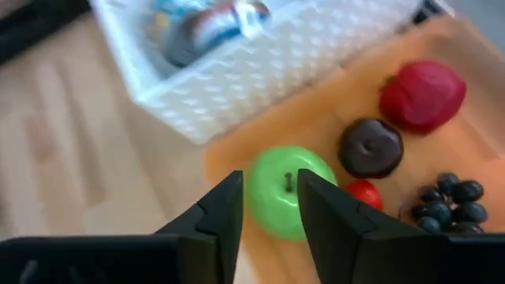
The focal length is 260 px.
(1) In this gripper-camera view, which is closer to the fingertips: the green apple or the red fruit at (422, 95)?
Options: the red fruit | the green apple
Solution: the green apple
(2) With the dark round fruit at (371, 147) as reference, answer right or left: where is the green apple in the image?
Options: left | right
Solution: left
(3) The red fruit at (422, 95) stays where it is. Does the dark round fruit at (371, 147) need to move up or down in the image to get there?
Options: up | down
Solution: up
